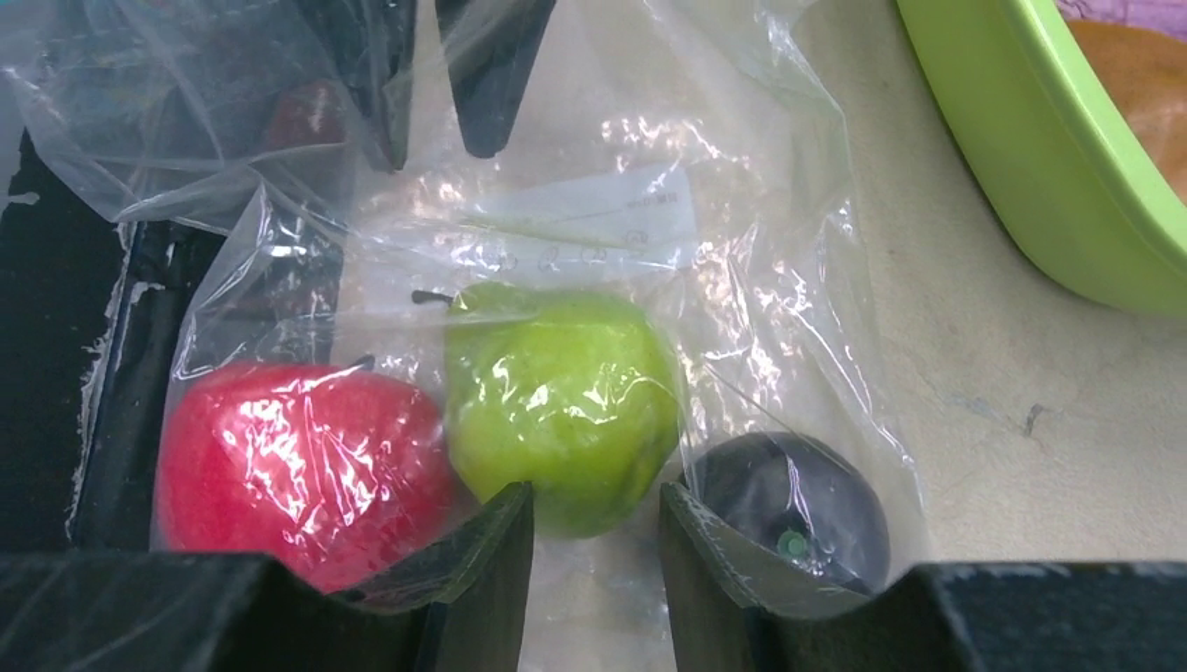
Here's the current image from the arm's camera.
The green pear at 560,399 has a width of 6.2 centimeters.
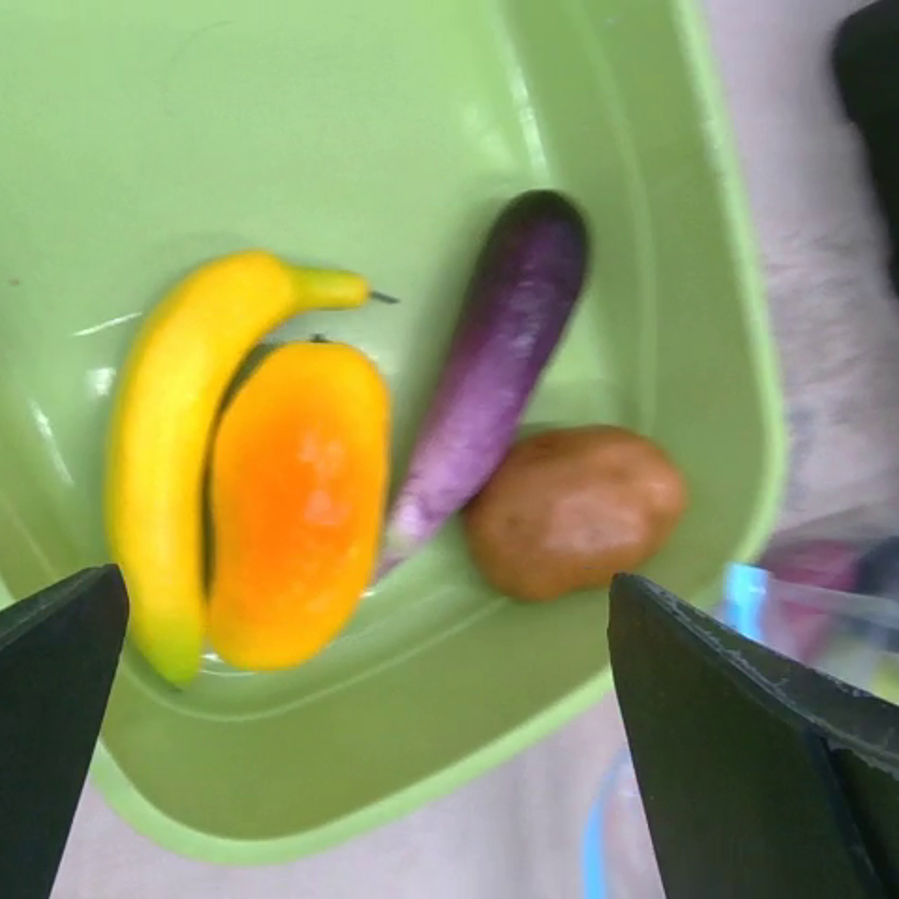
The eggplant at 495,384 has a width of 3.6 centimeters.
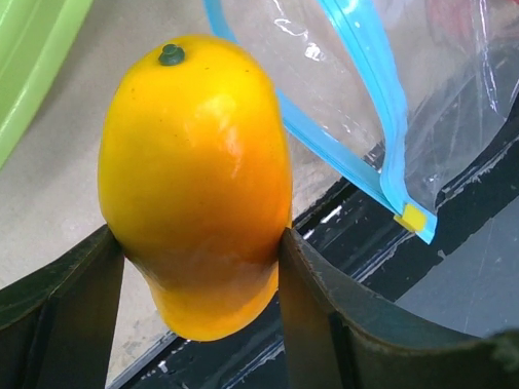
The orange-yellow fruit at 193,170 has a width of 5.7 centimeters.
